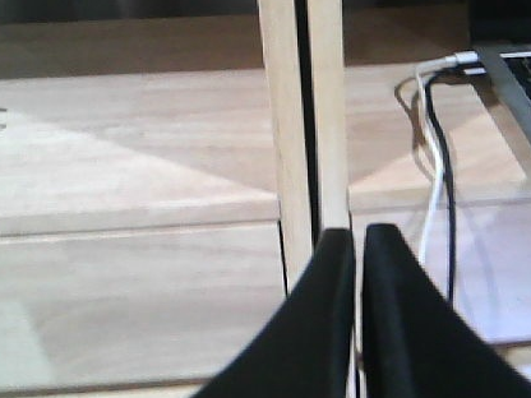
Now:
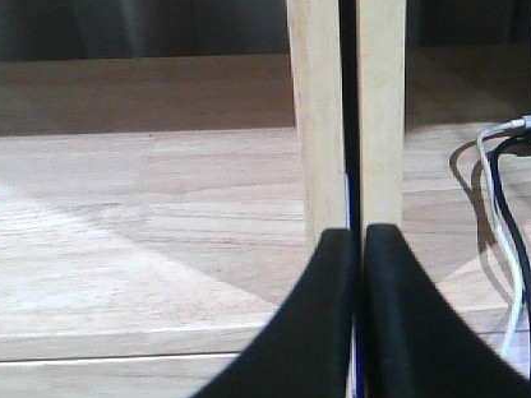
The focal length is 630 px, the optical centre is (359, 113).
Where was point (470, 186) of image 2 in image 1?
[409, 107]
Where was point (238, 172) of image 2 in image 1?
[218, 101]
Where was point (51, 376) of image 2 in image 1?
[71, 248]
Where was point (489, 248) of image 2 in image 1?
[420, 147]
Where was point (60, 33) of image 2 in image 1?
[55, 4]
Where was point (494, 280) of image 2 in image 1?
[422, 167]
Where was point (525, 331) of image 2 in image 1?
[444, 203]
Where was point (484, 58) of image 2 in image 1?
[430, 15]
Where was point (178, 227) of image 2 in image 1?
[169, 139]
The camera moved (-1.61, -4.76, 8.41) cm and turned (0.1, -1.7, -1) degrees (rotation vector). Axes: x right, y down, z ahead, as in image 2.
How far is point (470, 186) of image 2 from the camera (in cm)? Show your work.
Same point in image 1: (409, 107)
Lens distortion: small
Corrected for the turn = (409, 107) rotated by (-0.1, 1.7, 1) degrees = (428, 109)
Disparity in y = 109 − 186 = -77 px
Pixels from centre = 109 − 113 = -4 px
Depth = (focal length × move down − pixels from centre × move ahead) ÷ disparity = (630 × (-4.76) − (-4) × 8.41) ÷ (-77) = (-2998.8 − (-33.64)) ÷ (-77) = -2965.16 ÷ (-77) = 38.5 cm
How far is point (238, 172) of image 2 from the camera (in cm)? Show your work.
Same point in image 1: (218, 101)
Lens distortion: small
Corrected for the turn = (218, 101) rotated by (-0.1, 1.7, 1) degrees = (238, 100)
Disparity in y = 100 − 172 = -72 px
Pixels from centre = 100 − 113 = -13 px
Depth = (focal length × move down − pixels from centre × move ahead) ÷ disparity = (630 × (-4.76) − (-13) × 8.41) ÷ (-72) = (-2998.8 − (-109.33)) ÷ (-72) = -2889.47 ÷ (-72) = 40.1 cm
